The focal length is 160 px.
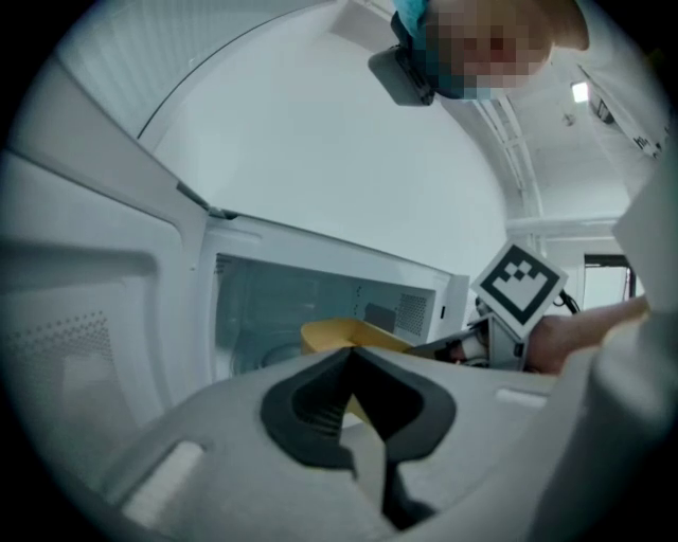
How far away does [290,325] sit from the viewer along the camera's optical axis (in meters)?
0.415

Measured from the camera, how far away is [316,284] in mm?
454

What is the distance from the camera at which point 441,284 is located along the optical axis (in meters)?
0.267

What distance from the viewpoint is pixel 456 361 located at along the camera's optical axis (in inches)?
4.58

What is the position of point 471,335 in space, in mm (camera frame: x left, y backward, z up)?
(-113, -112, -58)

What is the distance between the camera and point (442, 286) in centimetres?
26.8

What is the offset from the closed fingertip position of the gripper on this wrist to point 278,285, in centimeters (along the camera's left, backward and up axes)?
(17.4, -28.2, 1.2)

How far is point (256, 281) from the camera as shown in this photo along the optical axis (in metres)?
0.355

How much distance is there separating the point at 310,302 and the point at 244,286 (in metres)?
0.188

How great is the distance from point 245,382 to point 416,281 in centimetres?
23.9

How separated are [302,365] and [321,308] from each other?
39.5cm

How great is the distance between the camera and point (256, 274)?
35.4cm

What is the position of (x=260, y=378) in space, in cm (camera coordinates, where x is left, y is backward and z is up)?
(4.0, -6.4, -5.3)

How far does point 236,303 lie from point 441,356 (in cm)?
36.6

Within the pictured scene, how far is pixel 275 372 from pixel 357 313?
411mm

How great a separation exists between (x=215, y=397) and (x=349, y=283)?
0.460 meters

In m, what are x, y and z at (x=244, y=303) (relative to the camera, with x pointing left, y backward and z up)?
(0.228, -0.331, -0.079)

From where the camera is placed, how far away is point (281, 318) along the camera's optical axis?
40.2 cm

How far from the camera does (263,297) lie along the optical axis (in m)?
0.372
